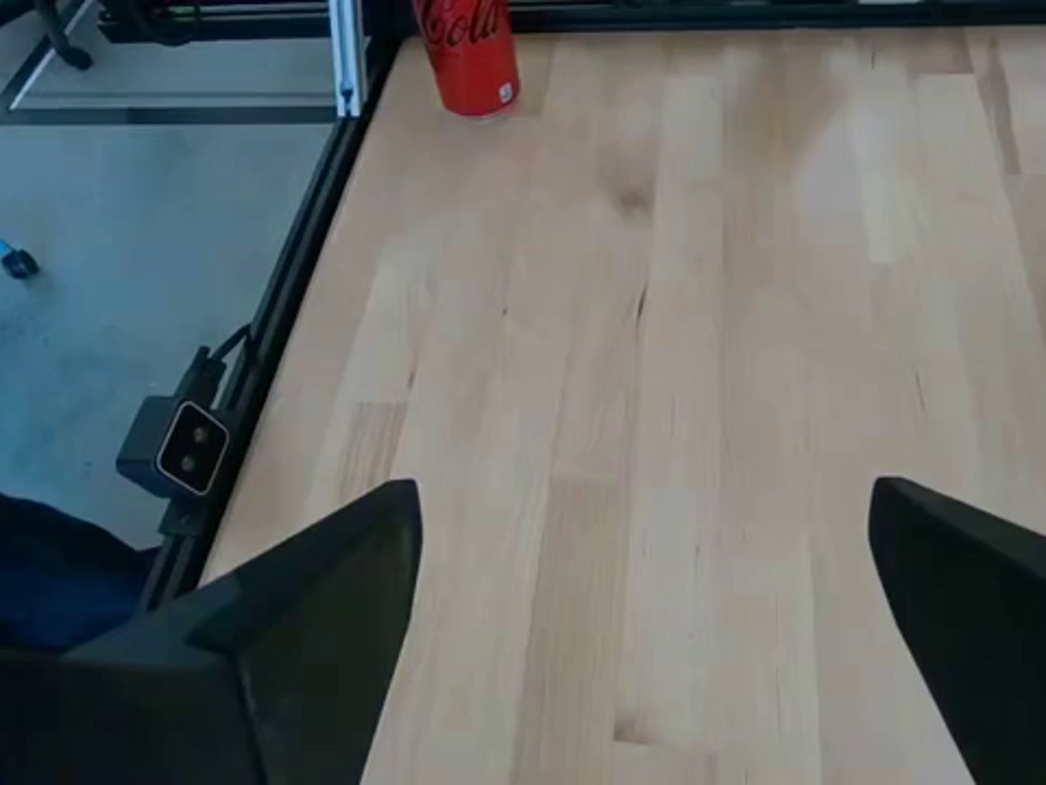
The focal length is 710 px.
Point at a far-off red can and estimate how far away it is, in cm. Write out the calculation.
Pixel: (467, 40)
Edge pixels: (431, 62), (513, 48)
Apparent span = √((513 − 431)² + (62 − 48)²) = 83 px
Actual span ≈ 6.1 cm
Distance from the camera = focal length × actual span ÷ apparent span = 710 × 6.1 ÷ 83 = 52.2 cm
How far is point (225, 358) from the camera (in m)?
0.462
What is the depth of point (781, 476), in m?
0.388
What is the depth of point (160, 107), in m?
1.966
